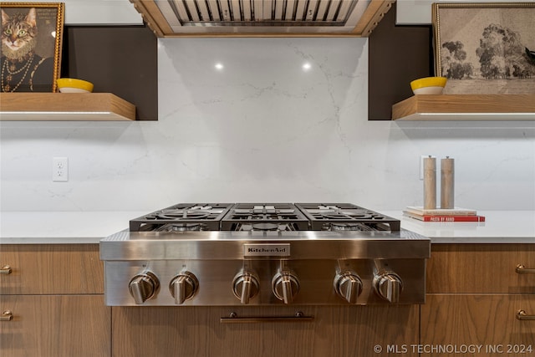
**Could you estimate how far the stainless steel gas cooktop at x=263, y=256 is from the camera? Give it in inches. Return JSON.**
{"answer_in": 45.7}

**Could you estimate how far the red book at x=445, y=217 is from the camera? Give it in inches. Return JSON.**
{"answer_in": 60.2}

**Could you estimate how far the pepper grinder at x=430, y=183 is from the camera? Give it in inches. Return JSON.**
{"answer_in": 63.3}

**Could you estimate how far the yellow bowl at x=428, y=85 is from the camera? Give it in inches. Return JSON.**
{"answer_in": 63.8}

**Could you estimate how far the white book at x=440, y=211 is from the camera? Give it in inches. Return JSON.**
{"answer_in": 60.9}

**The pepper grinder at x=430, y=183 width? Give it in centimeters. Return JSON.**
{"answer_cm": 4.7}

